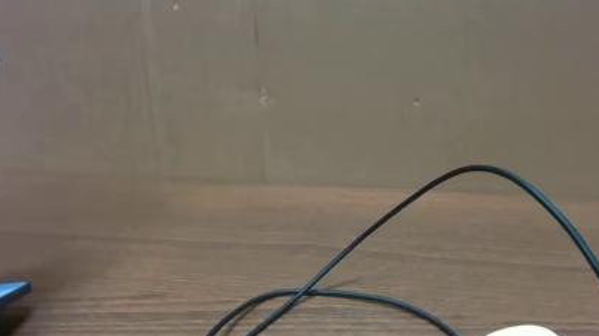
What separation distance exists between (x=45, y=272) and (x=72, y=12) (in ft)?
1.081

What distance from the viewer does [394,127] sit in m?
0.603

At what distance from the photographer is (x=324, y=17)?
575 millimetres

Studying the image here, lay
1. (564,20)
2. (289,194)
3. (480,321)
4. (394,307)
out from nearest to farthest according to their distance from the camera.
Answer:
(480,321) < (394,307) < (564,20) < (289,194)

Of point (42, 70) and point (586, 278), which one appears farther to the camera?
point (42, 70)

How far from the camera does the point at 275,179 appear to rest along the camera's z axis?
2.162 ft

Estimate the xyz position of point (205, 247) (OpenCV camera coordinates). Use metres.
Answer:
(-0.095, 0.083, 0.506)

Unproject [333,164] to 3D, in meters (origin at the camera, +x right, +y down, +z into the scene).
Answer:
(0.047, -0.004, 0.635)

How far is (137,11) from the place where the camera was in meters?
0.616

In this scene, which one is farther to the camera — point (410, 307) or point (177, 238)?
point (177, 238)

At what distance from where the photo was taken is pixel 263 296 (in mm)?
417

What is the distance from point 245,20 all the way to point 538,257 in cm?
42.3

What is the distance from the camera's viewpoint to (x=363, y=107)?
0.602m

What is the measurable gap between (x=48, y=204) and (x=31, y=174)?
0.120m

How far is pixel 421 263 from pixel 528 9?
0.310 metres

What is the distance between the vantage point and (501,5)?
0.530 metres

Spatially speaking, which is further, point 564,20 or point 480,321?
point 564,20

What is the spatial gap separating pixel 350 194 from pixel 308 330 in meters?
0.265

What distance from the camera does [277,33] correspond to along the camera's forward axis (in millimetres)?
592

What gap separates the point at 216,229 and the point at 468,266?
272 mm

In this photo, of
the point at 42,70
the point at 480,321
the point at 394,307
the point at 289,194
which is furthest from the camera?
the point at 42,70

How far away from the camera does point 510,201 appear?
574 millimetres

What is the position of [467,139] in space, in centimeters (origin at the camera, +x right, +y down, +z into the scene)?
(21.0, -3.6, 58.8)
